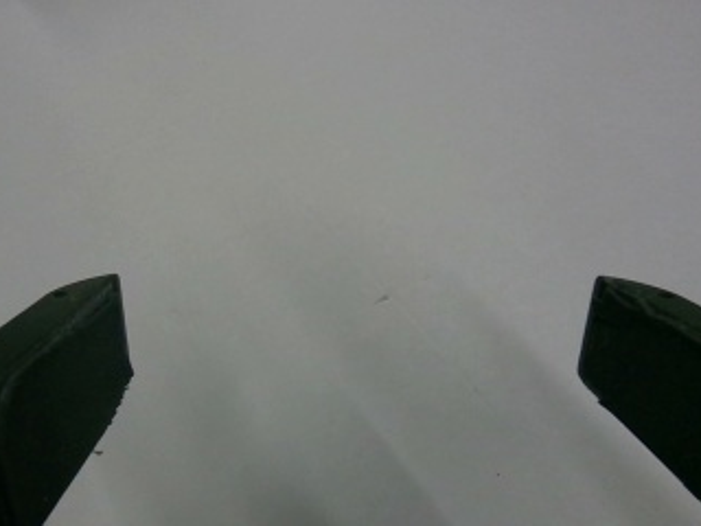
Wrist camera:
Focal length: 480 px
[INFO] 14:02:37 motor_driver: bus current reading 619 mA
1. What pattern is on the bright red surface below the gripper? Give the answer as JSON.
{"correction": "The surface is not bright red; it is a plain pale grey or white.", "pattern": "none, apart from a few small marks and soft shadows"}
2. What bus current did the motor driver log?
The motor driver logged a bus current of 619 mA.
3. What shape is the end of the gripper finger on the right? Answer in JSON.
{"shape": "angular wedge with a slightly curved top edge"}
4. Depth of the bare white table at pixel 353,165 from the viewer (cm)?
Approximately 19.8 cm.
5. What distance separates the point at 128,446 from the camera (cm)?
Approximately 12.5 cm.
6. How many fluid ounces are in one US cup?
8 fluid ounces
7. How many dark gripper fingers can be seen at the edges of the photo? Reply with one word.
Two
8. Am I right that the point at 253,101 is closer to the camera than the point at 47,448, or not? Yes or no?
No.
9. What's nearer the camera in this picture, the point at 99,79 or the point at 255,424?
The point at 255,424.
